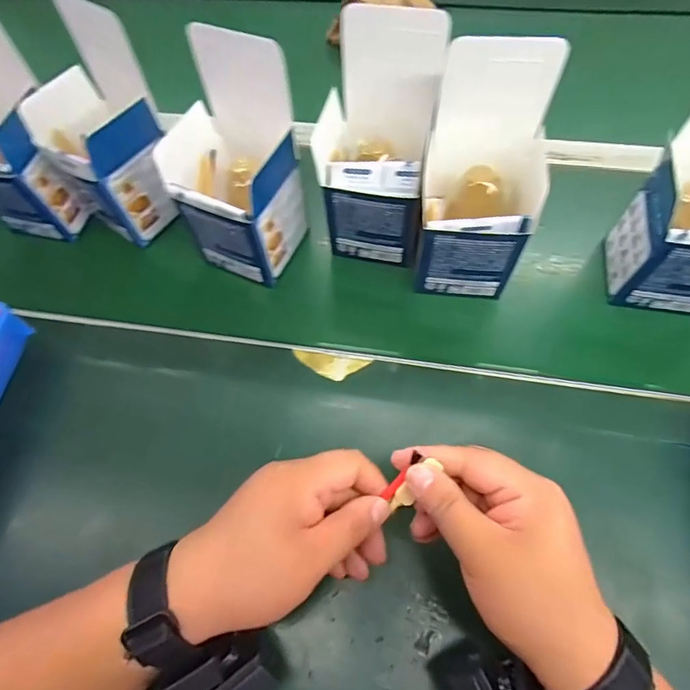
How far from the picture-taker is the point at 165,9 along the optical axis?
0.722 meters

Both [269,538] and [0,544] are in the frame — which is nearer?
[269,538]

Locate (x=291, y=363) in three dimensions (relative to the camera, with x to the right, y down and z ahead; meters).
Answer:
(-0.048, 0.016, 0.398)

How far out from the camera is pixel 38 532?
1.232ft

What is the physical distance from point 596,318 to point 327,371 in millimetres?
313

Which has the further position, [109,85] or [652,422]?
[109,85]

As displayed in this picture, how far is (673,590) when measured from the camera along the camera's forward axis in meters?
0.305

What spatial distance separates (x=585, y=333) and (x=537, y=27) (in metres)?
0.636

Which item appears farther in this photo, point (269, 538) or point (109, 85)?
point (109, 85)

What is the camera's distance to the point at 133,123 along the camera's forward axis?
39.7 cm

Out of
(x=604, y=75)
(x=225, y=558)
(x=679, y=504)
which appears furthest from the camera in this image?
(x=604, y=75)

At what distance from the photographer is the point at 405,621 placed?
306 mm

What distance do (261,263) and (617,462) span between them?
0.338m

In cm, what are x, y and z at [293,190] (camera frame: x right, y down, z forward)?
(-4.7, -14.0, 40.1)

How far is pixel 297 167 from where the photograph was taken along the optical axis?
15.34 inches

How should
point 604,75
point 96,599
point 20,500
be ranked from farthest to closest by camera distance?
point 604,75 → point 20,500 → point 96,599

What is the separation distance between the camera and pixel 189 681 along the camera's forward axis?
0.235 metres

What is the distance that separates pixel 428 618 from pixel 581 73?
0.899m

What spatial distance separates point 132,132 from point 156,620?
0.389m

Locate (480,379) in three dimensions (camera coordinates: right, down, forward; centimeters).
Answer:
(11.6, 2.9, 37.8)

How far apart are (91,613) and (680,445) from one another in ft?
1.365

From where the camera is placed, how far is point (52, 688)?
0.751ft

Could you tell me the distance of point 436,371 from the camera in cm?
37.3
